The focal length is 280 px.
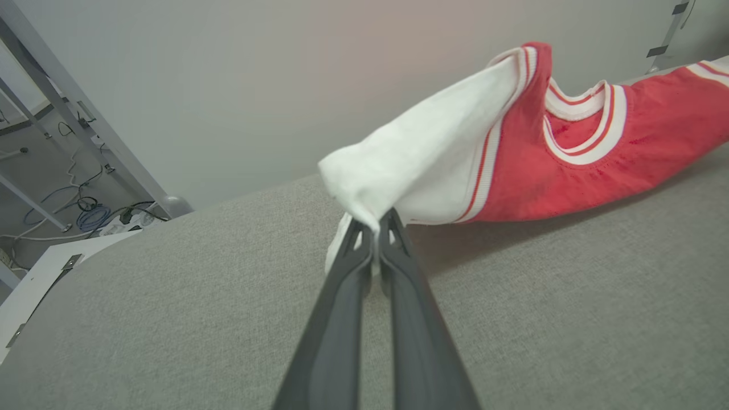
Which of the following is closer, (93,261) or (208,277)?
(208,277)

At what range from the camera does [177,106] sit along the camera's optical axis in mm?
457

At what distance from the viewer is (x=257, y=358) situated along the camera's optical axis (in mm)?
185

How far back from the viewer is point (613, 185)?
0.217 m

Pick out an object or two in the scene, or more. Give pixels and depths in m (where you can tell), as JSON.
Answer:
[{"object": "garment", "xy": [512, 165]}, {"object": "pale wall", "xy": [257, 85], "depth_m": 0.470}]

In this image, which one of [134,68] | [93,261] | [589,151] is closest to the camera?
[589,151]

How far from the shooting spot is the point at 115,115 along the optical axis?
441mm

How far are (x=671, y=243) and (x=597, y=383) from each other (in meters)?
0.129

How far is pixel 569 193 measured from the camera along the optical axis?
0.207 metres

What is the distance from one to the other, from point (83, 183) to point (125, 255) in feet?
4.323

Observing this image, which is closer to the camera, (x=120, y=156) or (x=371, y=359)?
(x=371, y=359)

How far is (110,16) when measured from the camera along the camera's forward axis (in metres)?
0.359

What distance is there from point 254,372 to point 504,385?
0.154 meters

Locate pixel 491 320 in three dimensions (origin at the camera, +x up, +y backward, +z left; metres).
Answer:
(-0.081, -0.178, -0.082)

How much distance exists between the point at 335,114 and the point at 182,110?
10.39 inches

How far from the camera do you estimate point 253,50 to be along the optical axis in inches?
17.10

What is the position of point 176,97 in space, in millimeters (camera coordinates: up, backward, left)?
(162, -449, 310)

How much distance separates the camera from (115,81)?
0.411 metres
